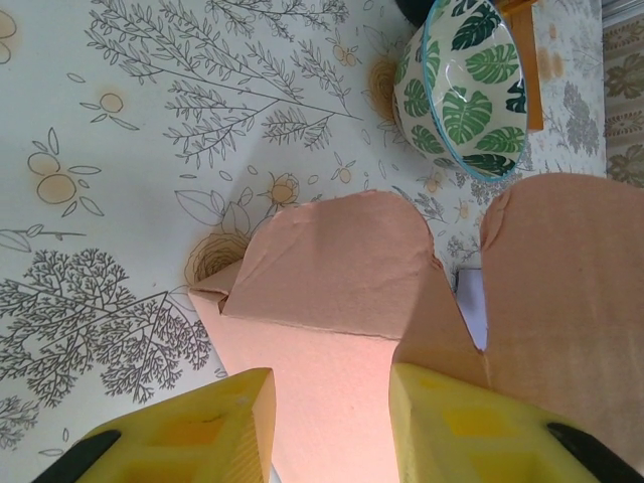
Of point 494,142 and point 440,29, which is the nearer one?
point 440,29

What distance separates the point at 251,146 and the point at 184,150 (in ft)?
0.117

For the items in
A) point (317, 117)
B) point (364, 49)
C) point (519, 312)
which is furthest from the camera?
point (364, 49)

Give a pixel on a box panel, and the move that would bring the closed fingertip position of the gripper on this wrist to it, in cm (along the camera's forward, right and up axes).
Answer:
[332, 292], offset (0.9, 0.0, 2.1)

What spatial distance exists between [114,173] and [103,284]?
4.6 cm

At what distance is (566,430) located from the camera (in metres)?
0.061

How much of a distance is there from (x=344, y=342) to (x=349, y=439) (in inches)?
1.52

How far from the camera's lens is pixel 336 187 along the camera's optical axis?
0.792 feet

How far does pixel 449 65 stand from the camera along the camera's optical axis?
0.291 meters

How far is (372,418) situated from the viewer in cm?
10.4

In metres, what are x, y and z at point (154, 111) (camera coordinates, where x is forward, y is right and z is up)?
(0.175, -0.077, 0.059)

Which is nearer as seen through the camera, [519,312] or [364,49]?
[519,312]

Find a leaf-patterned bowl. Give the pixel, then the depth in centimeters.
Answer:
(463, 91), 30.0 centimeters

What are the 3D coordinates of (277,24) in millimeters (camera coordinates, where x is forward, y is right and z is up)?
(217, -27, 121)

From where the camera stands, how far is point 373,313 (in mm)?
91

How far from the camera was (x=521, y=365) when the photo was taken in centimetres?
7.0

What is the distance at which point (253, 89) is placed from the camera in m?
0.207

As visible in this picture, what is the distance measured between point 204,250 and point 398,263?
12.3 cm

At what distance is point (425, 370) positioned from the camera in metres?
0.086
